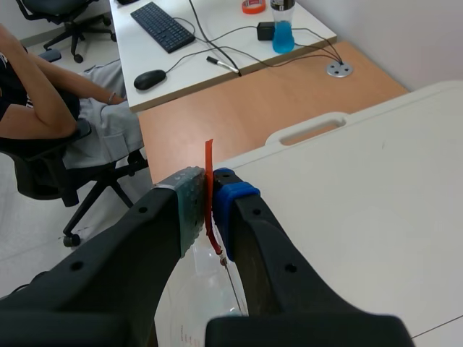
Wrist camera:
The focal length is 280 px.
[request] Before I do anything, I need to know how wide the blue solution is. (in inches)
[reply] 2.3
